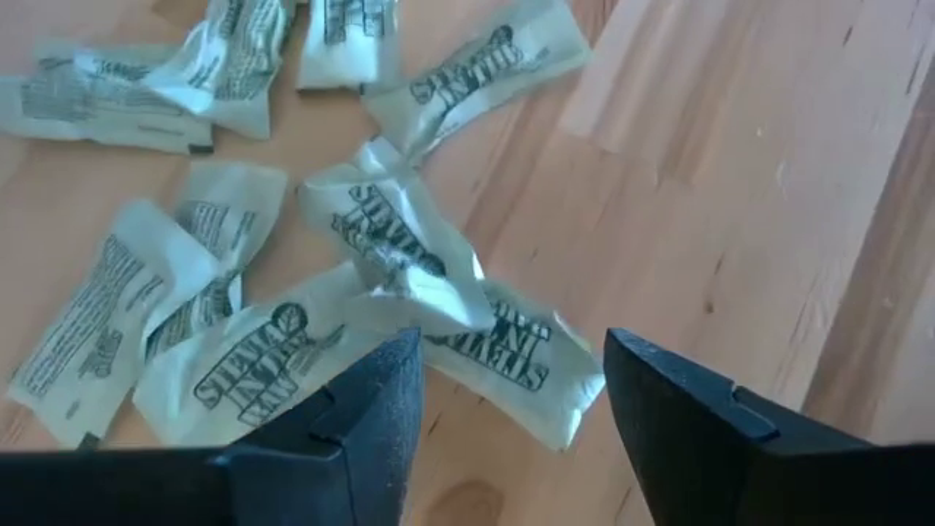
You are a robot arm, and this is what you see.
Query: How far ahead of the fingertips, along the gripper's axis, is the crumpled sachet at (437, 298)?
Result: 6 millimeters
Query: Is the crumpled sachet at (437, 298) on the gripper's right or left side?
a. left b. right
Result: a. left
